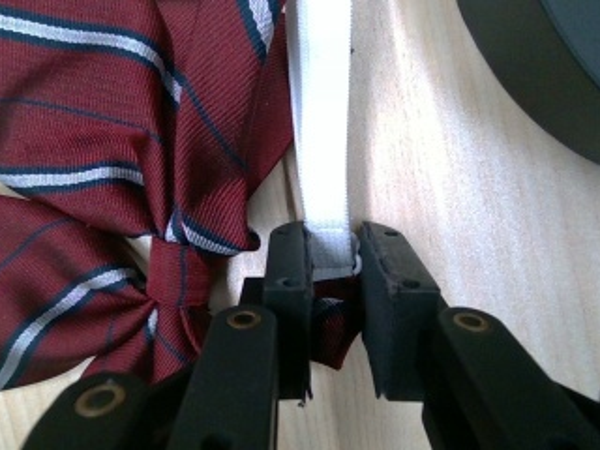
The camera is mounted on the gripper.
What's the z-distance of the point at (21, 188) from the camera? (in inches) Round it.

around 4 inches

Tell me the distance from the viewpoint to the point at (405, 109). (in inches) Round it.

around 4 inches

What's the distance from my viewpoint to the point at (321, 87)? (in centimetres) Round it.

around 8 centimetres

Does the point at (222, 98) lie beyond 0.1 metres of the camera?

no

